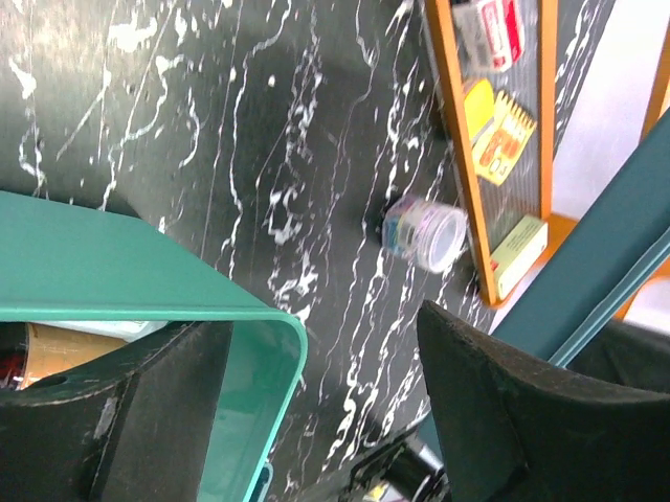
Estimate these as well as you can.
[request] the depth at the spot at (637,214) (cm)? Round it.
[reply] about 14 centimeters
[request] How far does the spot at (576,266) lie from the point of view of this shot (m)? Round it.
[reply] about 0.15 meters
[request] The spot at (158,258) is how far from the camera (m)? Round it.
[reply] about 0.16 meters
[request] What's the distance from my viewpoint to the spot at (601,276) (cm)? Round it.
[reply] about 15 centimeters
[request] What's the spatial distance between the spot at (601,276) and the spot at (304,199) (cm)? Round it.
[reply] about 19 centimeters
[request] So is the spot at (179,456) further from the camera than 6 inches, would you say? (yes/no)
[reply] no
